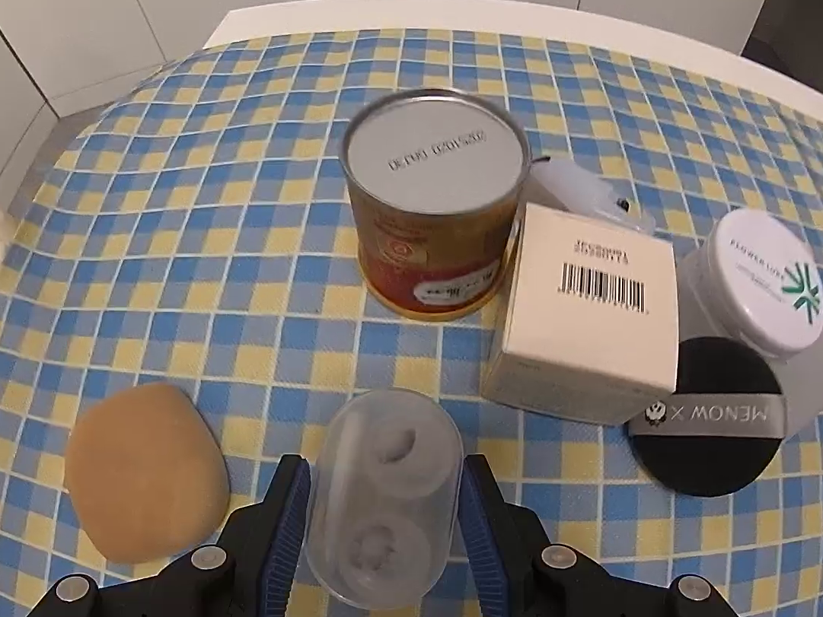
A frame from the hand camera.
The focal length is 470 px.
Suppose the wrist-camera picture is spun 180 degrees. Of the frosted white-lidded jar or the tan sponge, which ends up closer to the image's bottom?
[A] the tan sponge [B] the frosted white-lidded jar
B
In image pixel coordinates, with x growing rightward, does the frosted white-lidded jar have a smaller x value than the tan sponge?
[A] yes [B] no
B
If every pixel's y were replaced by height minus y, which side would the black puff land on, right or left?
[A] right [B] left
A
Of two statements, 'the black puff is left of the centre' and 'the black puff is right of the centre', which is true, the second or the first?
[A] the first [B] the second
B
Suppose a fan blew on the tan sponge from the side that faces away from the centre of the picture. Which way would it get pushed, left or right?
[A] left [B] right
B
